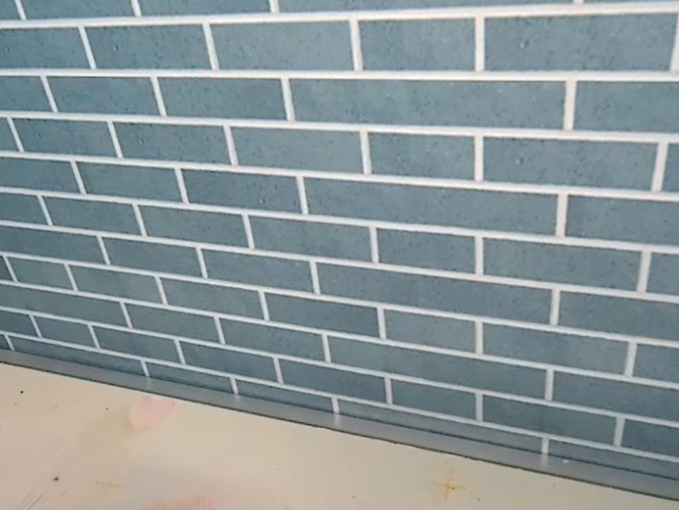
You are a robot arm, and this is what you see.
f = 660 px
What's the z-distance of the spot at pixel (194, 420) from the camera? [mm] 706
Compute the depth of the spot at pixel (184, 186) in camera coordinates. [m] 0.624
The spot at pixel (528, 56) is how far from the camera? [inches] 18.0
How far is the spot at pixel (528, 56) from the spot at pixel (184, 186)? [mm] 330
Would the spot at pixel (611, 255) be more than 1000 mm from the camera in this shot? No
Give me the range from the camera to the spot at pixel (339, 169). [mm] 557
